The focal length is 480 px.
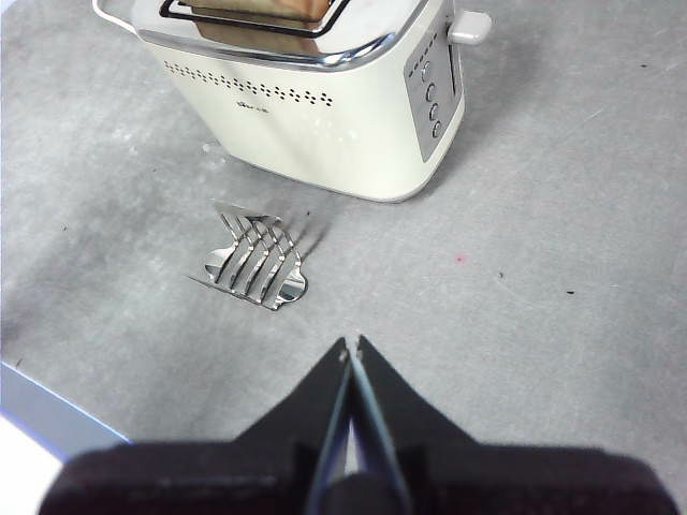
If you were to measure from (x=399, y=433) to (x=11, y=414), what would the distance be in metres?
0.526

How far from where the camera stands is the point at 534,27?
0.516 metres

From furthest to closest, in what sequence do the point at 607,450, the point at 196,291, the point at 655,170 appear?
1. the point at 196,291
2. the point at 655,170
3. the point at 607,450

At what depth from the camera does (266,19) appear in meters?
0.336

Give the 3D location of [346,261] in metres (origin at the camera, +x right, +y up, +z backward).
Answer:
(-0.006, -0.005, -0.447)

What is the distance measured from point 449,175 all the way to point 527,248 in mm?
104

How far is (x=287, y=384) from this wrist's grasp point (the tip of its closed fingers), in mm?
300

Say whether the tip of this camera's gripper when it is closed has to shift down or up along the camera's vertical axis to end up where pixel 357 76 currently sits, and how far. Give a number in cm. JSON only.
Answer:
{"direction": "up", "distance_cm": 14.6}

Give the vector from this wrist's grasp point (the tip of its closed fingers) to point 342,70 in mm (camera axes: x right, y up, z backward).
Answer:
(-7, 149, -188)

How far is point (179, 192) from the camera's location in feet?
1.775

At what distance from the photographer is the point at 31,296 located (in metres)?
0.526

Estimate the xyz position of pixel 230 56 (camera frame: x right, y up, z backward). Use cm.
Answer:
(-8.7, 14.3, -34.8)

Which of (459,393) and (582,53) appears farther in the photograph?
(582,53)

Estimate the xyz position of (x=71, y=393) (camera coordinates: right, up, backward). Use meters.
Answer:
(-0.264, -0.130, -0.458)

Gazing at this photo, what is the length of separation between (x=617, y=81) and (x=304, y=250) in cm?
33.7

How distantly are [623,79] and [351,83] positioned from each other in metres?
0.294

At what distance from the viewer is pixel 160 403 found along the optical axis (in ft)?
1.409

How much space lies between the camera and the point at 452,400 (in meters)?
0.367

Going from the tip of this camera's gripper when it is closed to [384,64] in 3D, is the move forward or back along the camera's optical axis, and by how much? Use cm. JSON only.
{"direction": "forward", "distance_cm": 19.2}

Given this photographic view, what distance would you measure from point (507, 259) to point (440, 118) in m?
0.131

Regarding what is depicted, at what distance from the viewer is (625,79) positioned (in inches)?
17.98

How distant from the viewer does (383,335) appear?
1.329ft

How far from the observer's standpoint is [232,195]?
52.0cm

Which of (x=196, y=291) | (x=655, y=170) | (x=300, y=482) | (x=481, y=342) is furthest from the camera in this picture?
(x=196, y=291)

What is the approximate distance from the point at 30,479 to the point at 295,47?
43.4 centimetres

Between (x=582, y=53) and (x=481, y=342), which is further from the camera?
(x=582, y=53)

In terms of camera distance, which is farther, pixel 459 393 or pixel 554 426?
pixel 459 393
